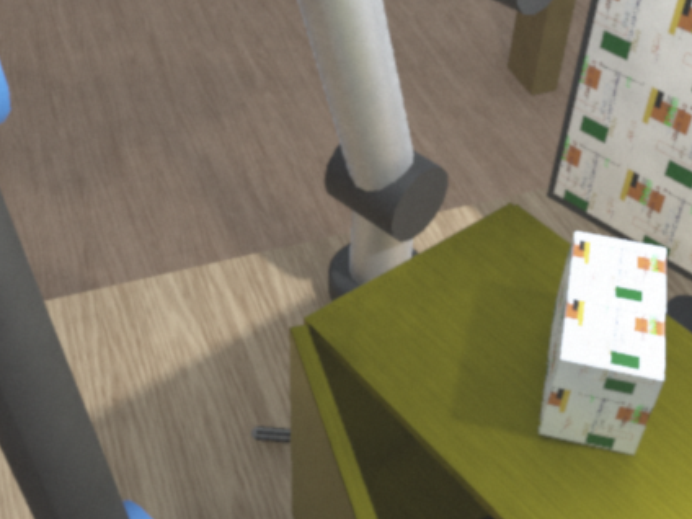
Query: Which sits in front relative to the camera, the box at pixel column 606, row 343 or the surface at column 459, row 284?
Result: The box at pixel column 606, row 343.
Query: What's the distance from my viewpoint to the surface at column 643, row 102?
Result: 942 millimetres.
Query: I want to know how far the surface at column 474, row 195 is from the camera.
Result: 2320 millimetres.
